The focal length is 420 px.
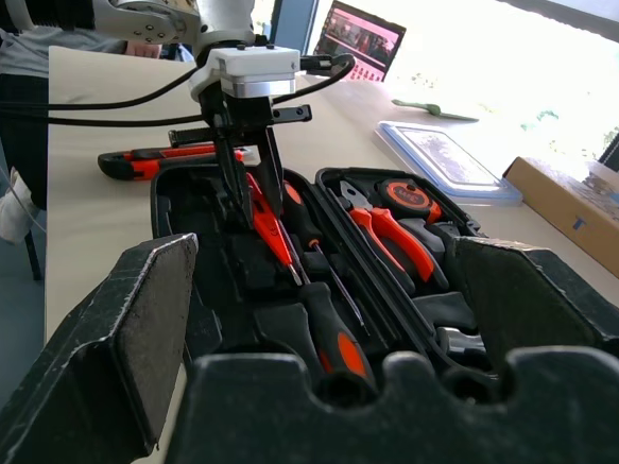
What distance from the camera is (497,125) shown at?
813 millimetres

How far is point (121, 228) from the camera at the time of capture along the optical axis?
1.048 ft

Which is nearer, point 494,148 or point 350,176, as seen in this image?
point 350,176

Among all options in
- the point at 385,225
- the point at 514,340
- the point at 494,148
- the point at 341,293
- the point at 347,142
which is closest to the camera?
the point at 514,340

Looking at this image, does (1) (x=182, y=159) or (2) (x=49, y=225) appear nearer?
(2) (x=49, y=225)

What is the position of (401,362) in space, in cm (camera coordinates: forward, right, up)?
(5.3, 1.2, -1.6)

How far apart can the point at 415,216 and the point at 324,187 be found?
97 mm

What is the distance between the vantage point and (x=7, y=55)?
96.3 cm

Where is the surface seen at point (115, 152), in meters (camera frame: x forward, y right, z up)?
(0.375, -0.177, 0.073)

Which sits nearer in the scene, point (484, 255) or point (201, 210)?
point (484, 255)

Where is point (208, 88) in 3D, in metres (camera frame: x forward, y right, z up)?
(0.295, -0.072, 0.102)

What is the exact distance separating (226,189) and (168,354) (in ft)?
0.850

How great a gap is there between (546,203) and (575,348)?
554 mm

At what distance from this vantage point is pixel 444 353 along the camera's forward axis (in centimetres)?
26.7

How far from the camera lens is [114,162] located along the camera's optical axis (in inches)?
14.25

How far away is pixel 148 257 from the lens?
7.4 cm

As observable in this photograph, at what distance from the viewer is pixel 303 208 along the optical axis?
13.90 inches

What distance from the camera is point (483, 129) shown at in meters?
0.776

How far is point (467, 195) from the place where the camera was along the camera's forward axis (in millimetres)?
520

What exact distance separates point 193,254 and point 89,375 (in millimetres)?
50

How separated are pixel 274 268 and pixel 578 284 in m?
0.236

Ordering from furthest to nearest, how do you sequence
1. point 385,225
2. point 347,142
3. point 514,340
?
point 347,142 → point 385,225 → point 514,340
